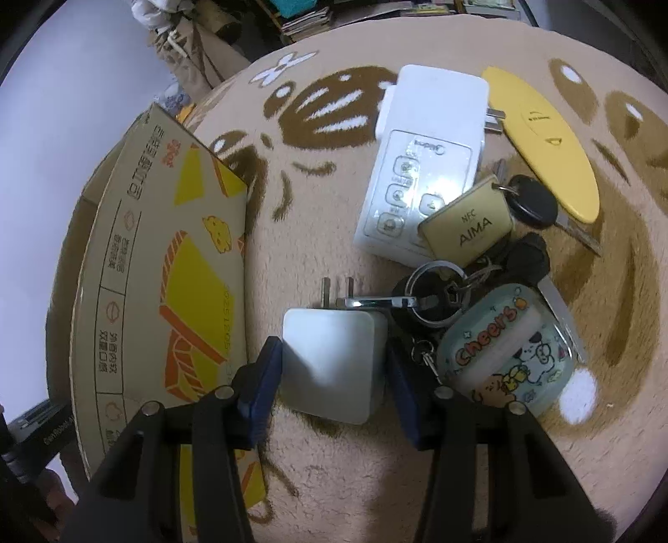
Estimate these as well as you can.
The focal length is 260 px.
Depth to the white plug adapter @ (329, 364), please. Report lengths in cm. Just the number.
10.2

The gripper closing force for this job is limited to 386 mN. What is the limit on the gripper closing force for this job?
The gripper closing force is limited to 386 mN.

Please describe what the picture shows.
A black two-fingered gripper is positioned around a white plug adapter on a beige and brown patterned fuzzy surface, beside a bunch of keys, a white device with buttons, a yellow oval object and a cardboard box with yellow printing.

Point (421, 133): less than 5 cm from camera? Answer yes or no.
No.

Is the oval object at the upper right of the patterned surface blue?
No, the oval object is yellow.

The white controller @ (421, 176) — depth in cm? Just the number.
10.5

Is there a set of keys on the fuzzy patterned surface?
Yes, there is.

